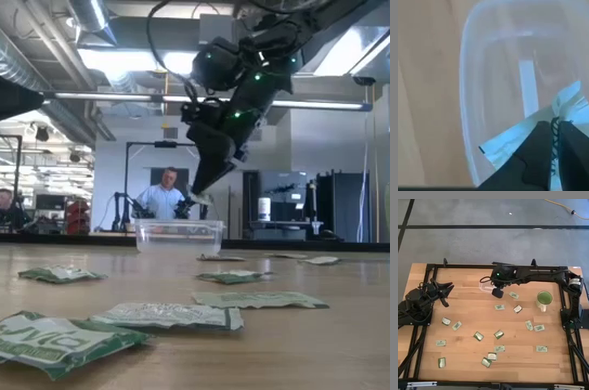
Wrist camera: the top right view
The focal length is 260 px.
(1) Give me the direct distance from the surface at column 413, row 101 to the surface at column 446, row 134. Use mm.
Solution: Roughly 34 millimeters
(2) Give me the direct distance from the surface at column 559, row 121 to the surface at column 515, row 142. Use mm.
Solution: Roughly 22 millimeters
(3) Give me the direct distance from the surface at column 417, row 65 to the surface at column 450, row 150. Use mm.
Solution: Roughly 68 millimeters
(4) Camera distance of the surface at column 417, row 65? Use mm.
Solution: Roughly 205 millimeters
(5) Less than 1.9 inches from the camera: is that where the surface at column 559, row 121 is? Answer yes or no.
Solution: No
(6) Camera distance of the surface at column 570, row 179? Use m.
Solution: Roughly 0.080 meters
